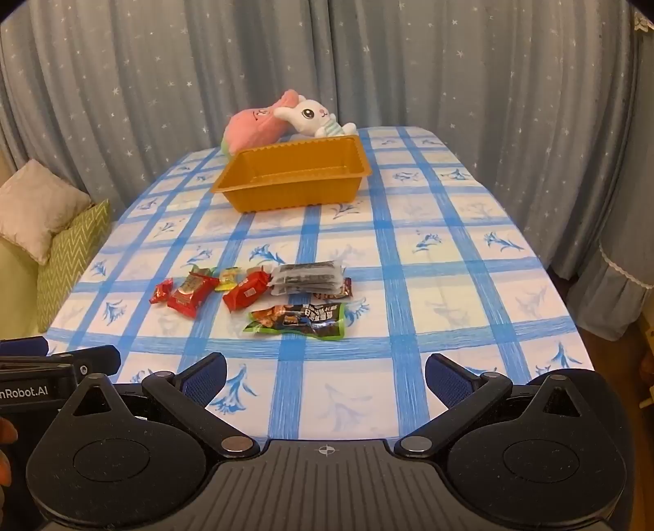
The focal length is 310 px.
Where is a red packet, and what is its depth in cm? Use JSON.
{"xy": [255, 284], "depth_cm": 35.3}
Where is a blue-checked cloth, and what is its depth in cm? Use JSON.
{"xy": [446, 277], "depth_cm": 36.4}
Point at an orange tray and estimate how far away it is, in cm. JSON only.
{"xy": [269, 187], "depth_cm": 47.1}
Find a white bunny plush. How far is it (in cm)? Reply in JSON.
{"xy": [310, 119], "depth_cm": 62.7}
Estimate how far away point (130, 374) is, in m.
0.301
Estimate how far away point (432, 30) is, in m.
0.645
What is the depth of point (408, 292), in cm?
35.4
